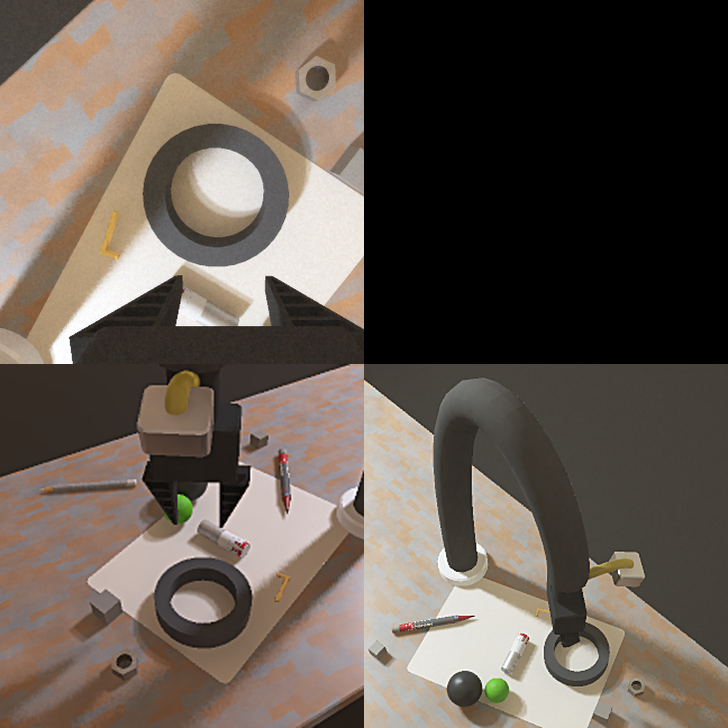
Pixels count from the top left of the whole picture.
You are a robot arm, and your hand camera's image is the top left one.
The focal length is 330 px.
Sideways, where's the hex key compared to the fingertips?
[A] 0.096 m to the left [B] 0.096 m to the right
A
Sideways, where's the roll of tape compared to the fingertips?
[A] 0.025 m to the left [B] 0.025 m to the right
A
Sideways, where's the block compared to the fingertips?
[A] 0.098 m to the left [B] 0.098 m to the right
B
